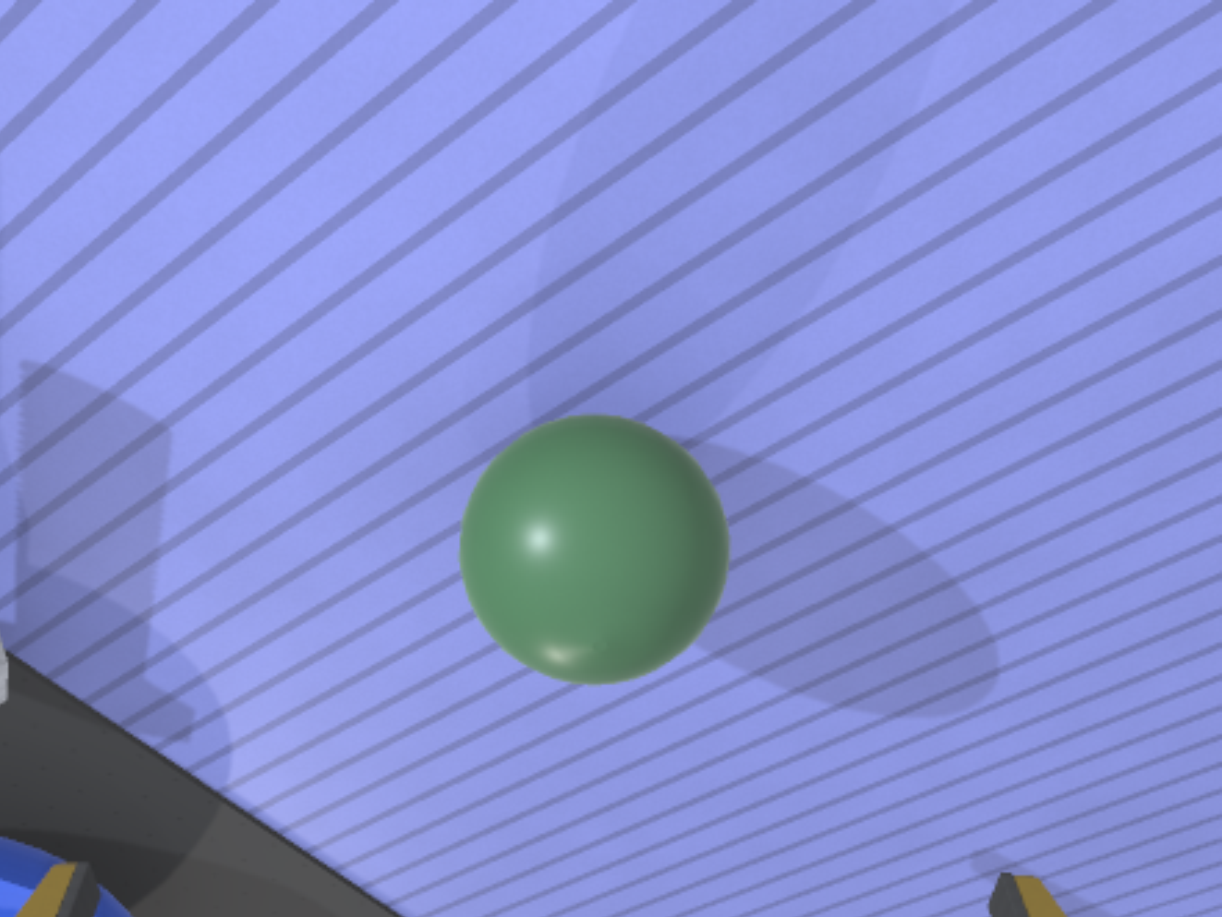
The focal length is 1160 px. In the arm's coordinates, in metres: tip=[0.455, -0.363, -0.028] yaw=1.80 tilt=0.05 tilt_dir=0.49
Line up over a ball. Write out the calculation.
Ball: pixel (594, 549)
Where the gripper would land: (537, 604)
Offset right in the image ≈ 0.008 m
Offset up in the image ≈ 0.008 m
Image right, in the arm's axes = (cos(yaw), sin(yaw)) = (cos(1.80), sin(1.80)) = (-0.227, 0.974)
Image up, in the arm's axes = (-sin(yaw), cos(yaw)) = (-0.974, -0.227)
Move = offset right * image right + offset up * image up = 0.008 * (-0.227, 0.974) + 0.008 * (-0.974, -0.227) = (-0.010, 0.006) m
New position = tip + move = (0.455, -0.363) + (-0.010, 0.006) = (0.445, -0.357) m
Distance to move = sqrt((-0.010)^2 + 0.006^2) = 0.012 m
Lined up before the move (within 0.02 m)? 0.012 < 0.02, so yes
